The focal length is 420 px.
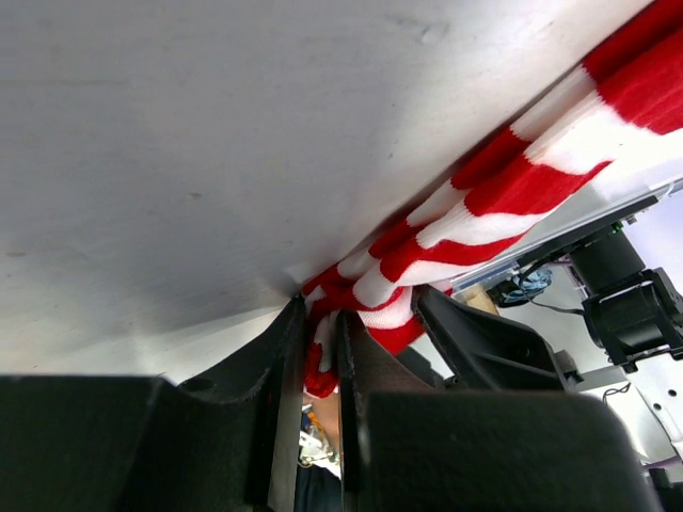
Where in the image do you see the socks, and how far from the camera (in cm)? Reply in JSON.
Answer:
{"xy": [479, 213], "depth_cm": 9.6}

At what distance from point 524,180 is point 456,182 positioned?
1.5 cm

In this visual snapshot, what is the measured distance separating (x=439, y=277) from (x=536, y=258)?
0.352 metres

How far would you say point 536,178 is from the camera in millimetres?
92

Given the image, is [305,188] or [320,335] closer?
[305,188]

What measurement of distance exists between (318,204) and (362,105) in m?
0.027

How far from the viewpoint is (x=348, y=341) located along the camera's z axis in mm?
101

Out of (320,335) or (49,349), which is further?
(320,335)

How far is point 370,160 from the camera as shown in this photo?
0.233 feet

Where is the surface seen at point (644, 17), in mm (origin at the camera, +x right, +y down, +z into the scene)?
(48, -38, 66)

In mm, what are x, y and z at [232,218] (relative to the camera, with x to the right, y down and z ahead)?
(-18, -7, 68)

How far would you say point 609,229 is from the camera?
457 mm

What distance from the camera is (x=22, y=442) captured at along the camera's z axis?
0.031 meters

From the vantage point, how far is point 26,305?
6.4 centimetres

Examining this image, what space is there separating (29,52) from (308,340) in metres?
0.117

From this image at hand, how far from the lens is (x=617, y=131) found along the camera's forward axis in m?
0.084

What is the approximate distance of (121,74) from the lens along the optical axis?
35 millimetres

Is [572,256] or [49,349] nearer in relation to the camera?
[49,349]
